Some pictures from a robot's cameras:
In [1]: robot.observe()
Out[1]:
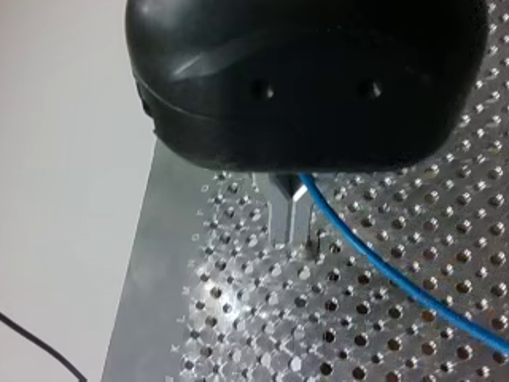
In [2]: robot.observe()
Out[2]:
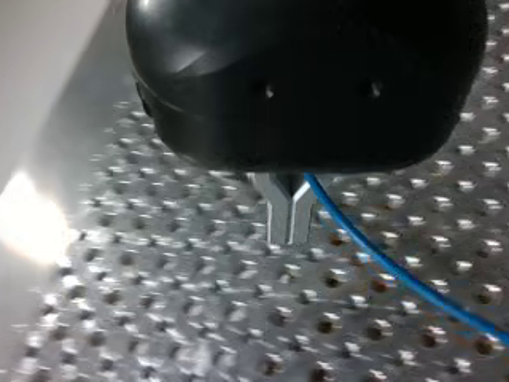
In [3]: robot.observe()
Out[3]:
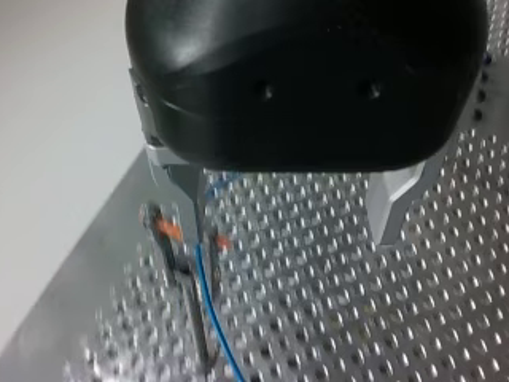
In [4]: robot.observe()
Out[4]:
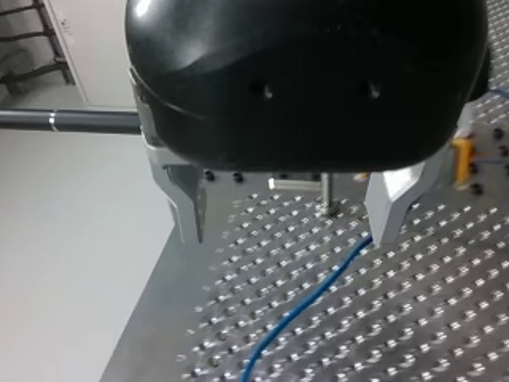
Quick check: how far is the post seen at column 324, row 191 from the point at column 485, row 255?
13.1 centimeters
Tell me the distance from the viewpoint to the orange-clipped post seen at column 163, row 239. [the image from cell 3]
22.1 centimeters
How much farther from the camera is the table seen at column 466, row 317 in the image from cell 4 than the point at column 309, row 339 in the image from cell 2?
13.0 centimeters
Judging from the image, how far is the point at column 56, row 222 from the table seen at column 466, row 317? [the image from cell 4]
144.8 centimeters
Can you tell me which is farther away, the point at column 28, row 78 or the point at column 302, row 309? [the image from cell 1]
the point at column 28, row 78
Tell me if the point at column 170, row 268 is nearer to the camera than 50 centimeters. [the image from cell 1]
yes
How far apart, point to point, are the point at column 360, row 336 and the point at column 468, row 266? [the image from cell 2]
5.4 centimeters
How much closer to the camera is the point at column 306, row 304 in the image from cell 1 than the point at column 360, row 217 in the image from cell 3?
8.8 centimeters
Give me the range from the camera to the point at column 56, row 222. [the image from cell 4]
154.9 centimeters
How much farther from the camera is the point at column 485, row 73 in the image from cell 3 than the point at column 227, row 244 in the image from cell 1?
17.4 centimeters
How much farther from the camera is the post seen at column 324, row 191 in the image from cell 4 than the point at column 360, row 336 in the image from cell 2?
21.4 centimeters
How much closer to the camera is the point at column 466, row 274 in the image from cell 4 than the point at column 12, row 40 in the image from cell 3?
19.3 centimeters
